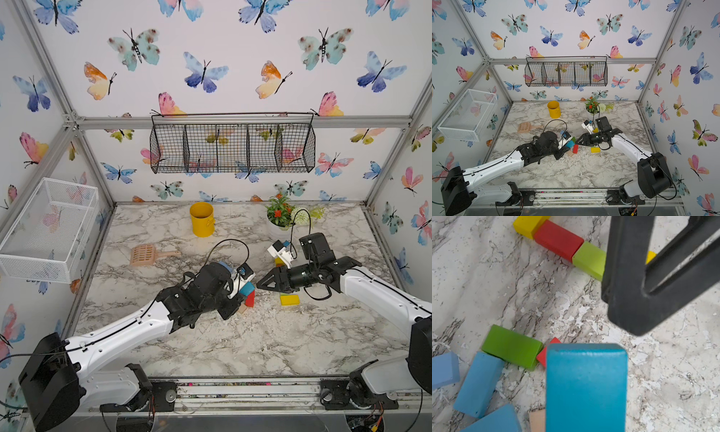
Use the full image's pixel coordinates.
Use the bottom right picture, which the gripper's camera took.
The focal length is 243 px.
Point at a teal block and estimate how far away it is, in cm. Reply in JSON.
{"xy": [585, 424], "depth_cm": 8.1}
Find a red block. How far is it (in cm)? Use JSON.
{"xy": [557, 240], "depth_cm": 30.8}
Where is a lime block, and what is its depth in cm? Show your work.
Location: (590, 259)
Opposite edges: (584, 272), (599, 248)
Span in pixels = sqrt((599 - 584)^2 + (272 - 248)^2) = 28 px
Physical span ≈ 3.3 cm
Distance from the camera = focal length * physical span / span in pixels = 243 * 3.3 / 28 = 28.6 cm
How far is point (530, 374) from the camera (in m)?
0.265
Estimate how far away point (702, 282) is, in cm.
7.7
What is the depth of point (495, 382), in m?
0.257
